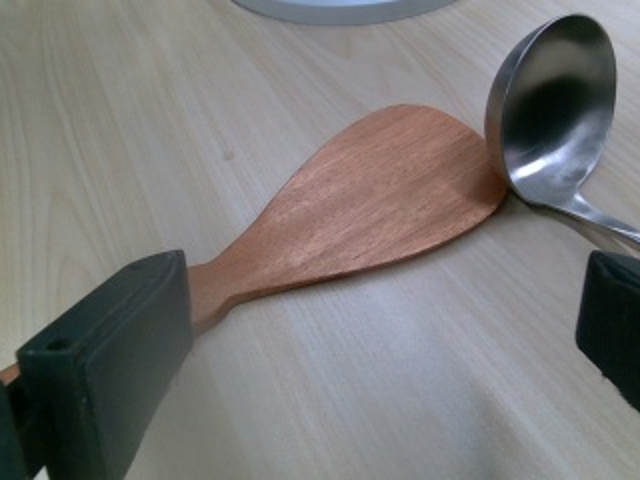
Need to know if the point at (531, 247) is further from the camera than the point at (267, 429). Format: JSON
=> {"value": true}
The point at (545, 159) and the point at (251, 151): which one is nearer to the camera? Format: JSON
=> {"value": "point at (545, 159)"}
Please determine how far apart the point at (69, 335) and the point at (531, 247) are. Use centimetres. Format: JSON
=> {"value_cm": 15.7}
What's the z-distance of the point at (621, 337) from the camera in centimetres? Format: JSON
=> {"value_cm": 7.9}
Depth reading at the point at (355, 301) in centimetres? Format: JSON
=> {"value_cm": 16.2}
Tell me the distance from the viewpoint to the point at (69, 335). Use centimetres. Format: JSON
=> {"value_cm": 6.3}
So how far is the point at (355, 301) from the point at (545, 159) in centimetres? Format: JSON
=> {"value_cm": 9.9}
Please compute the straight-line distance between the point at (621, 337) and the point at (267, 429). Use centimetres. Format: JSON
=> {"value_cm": 10.5}
